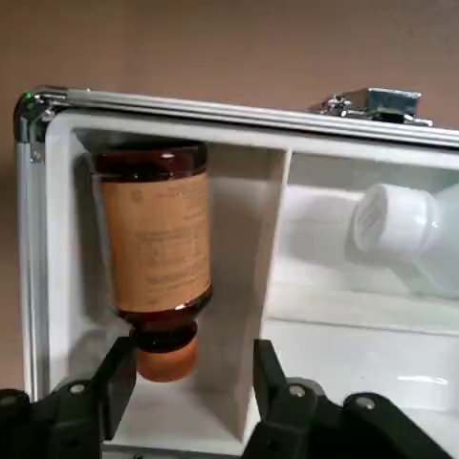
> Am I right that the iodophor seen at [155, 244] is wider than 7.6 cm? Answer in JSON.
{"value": false}
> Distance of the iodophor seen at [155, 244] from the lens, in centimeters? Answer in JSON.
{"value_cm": 12.5}
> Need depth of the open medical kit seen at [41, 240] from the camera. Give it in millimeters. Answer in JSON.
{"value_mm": 136}
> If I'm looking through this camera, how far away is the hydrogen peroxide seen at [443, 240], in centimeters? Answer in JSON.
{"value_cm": 13.9}
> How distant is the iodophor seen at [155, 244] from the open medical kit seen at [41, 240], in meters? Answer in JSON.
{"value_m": 0.045}
